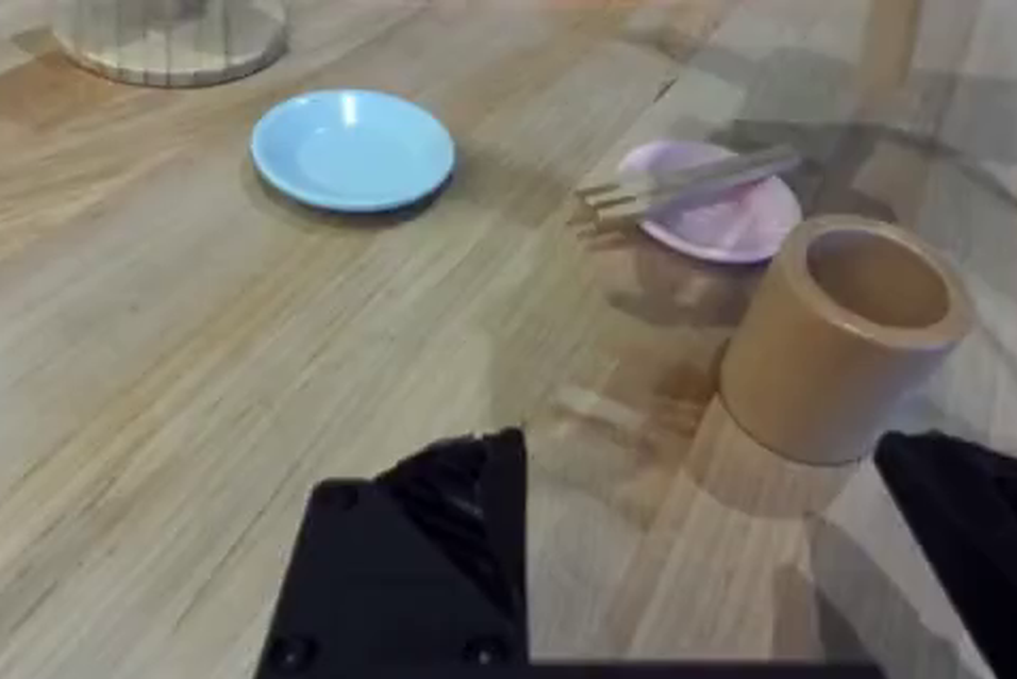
More than 1.2 inches wide: is that true of the tan container at (x=801, y=405)? (Y/N)
Y.
How far apart, point to point, are the tan container at (x=801, y=405) and the light blue plate at (x=352, y=150)? [inches]
8.1
Let me know the length of the tan container at (x=801, y=405). [inches]
3.1
